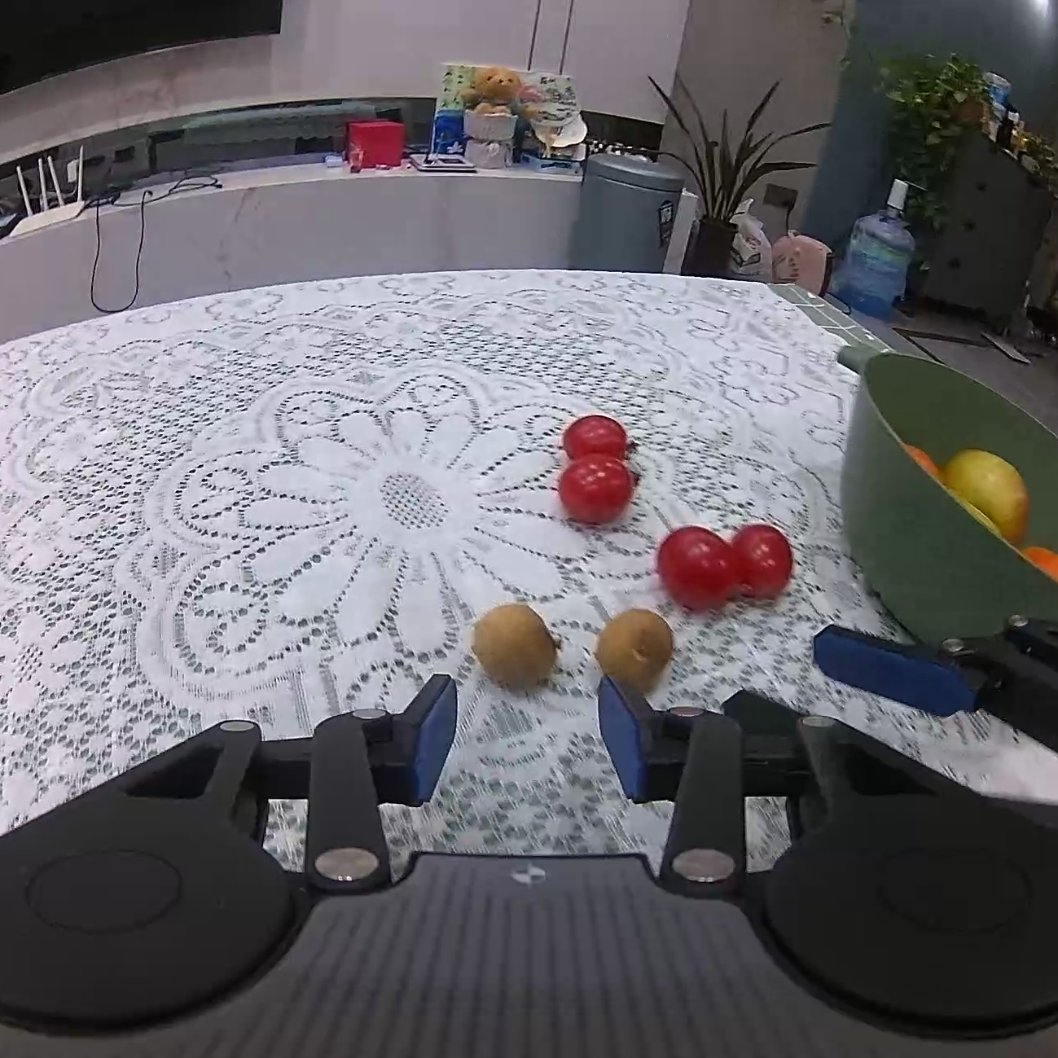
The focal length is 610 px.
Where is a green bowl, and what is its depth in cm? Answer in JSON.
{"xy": [947, 577], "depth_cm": 20.0}
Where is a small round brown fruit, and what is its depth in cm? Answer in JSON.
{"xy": [635, 647], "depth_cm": 19.6}
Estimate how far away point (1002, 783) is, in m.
0.192
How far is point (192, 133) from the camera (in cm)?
116.7
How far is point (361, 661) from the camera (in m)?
0.203
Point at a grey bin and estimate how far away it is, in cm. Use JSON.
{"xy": [630, 195], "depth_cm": 128.1}
